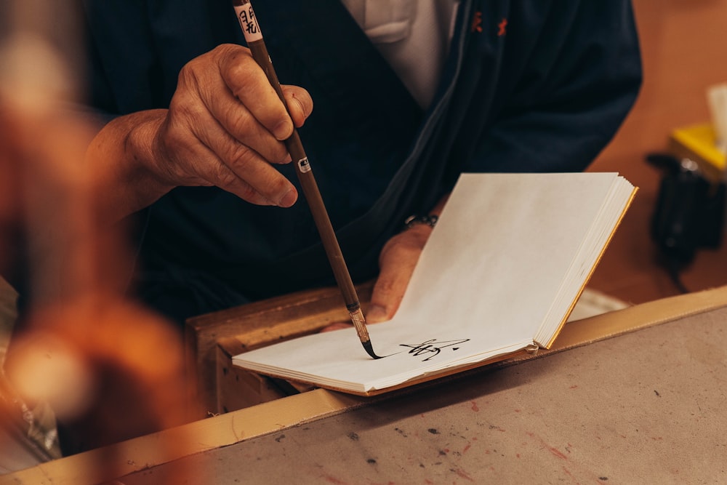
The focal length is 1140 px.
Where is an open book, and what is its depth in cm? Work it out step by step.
Position in the image: (474, 283)
Opposite edges: (291, 379), (631, 185)
Apparent span = sqrt((631 - 291)**2 + (379 - 185)**2) = 391 px
Real span ~ 22.0 cm
Distance = focal length * real span / apparent span = 1140 * 22.0 / 391 = 64.1 cm
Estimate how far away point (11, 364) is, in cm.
70.0
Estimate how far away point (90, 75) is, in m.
0.744
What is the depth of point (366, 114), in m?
0.807
